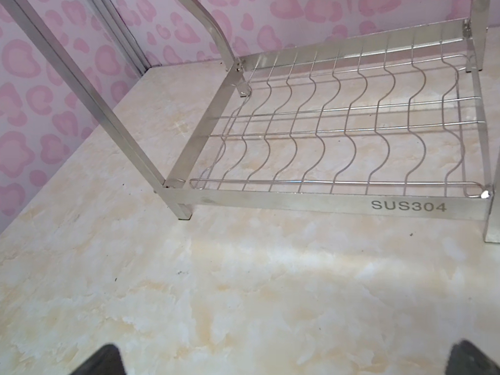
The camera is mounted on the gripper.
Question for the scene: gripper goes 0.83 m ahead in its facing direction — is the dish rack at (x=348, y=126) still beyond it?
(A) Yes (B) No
(B) No

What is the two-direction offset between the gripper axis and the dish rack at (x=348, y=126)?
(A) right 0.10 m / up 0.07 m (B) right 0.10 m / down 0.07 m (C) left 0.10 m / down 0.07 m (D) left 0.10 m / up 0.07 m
(B) right 0.10 m / down 0.07 m

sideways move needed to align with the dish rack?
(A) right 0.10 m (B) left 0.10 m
(A) right 0.10 m

